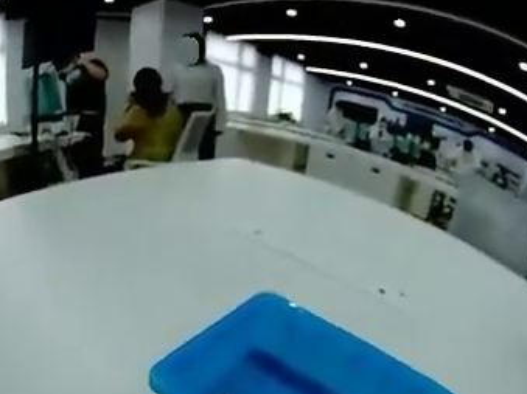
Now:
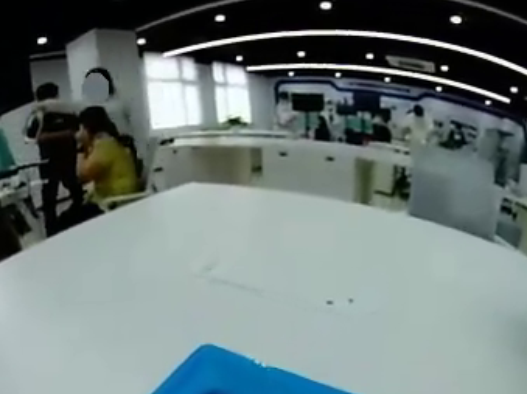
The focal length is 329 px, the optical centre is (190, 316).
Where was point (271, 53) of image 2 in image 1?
[333, 58]
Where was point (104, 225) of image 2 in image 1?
[150, 177]
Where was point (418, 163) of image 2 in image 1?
[464, 193]
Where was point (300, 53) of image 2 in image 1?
[363, 65]
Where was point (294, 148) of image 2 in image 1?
[342, 152]
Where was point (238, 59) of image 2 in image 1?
[300, 58]
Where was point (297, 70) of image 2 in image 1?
[356, 81]
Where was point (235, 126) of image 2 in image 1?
[284, 121]
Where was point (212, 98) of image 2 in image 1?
[266, 90]
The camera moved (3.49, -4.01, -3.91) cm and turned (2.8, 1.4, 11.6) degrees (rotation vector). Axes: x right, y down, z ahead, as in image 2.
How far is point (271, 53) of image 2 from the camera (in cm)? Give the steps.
Match in image 1: (333, 58)
Lens distortion: too large to triangulate
Depth by eye ≈ 454.3 cm
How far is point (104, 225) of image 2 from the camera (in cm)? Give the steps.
Match in image 1: (150, 177)
Lens distortion: too large to triangulate
Depth by eye ≈ 79.7 cm
